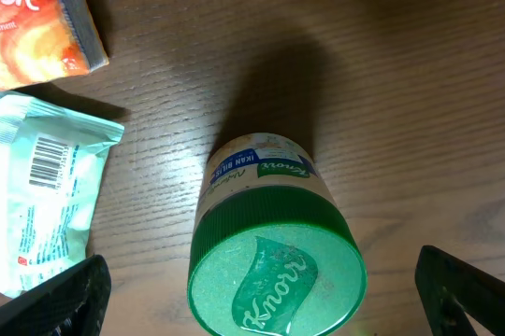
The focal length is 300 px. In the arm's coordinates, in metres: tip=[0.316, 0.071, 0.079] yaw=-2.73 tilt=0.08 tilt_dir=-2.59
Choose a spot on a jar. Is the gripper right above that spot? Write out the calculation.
Jar: at (276, 232)
Going straight down, the gripper lands at: (254, 263)
Offset right in the picture ≈ 0.007 m
Offset up in the picture ≈ 0.011 m
Picture right, in the arm's axes = (cos(yaw), sin(yaw)) = (cos(-2.73), sin(-2.73)) = (-0.916, -0.400)
Picture up, in the arm's axes = (-sin(yaw), cos(yaw)) = (0.400, -0.916)
Move = offset right × picture right + offset up × picture up = 0.007 × (-0.916, -0.400) + 0.011 × (0.400, -0.916) = (-0.002, -0.013) m
Goal = tip + move = (0.316, 0.071) + (-0.002, -0.013) = (0.314, 0.058) m
Distance to move = √((-0.002)² + (-0.013)²) = 0.013 m
Lined up (within 0.02 m)? 0.013 < 0.02, so yes
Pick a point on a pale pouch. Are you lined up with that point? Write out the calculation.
Pale pouch: at (24, 219)
Going straight down, the gripper lands at: (254, 263)
Offset right in the picture ≈ -0.111 m
Offset up in the picture ≈ -0.015 m (measured parallel to the ground, though from here the point appears above the landing spot)
Picture right, in the arm's axes = (cos(yaw), sin(yaw)) = (cos(-2.73), sin(-2.73)) = (-0.916, -0.400)
Picture up, in the arm's axes = (-sin(yaw), cos(yaw)) = (0.400, -0.916)
Move = offset right × picture right + offset up × picture up = -0.111 × (-0.916, -0.400) + (-0.015) × (0.400, -0.916) = (0.096, 0.058) m
Goal = tip + move = (0.316, 0.071) + (0.096, 0.058) = (0.412, 0.129) m
Distance to move = √(0.096² + 0.058²) = 0.112 m
Lined up (within 0.02 m)? 0.112 ≥ 0.02, so no
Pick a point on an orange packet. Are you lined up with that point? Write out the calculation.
Orange packet: at (24, 37)
Going straight down, the gripper lands at: (254, 263)
Offset right in the picture ≈ -0.084 m
Offset up in the picture ≈ 0.068 m
Picture right, in the arm's axes = (cos(yaw), sin(yaw)) = (cos(-2.73), sin(-2.73)) = (-0.916, -0.400)
Picture up, in the arm's axes = (-sin(yaw), cos(yaw)) = (0.400, -0.916)
Move = offset right × picture right + offset up × picture up = -0.084 × (-0.916, -0.400) + 0.068 × (0.400, -0.916) = (0.104, -0.029) m
Goal = tip + move = (0.316, 0.071) + (0.104, -0.029) = (0.420, 0.042) m
Distance to move = √(0.104² + (-0.029)²) = 0.108 m
Lined up (within 0.02 m)? 0.108 ≥ 0.02, so no
